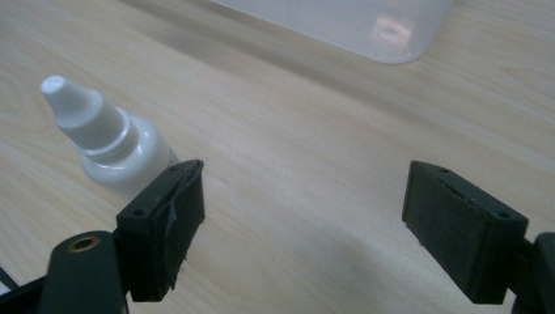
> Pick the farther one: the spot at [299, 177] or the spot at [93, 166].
The spot at [299, 177].
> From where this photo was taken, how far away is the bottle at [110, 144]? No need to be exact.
9 cm.
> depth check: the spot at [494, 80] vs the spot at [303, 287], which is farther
The spot at [494, 80].
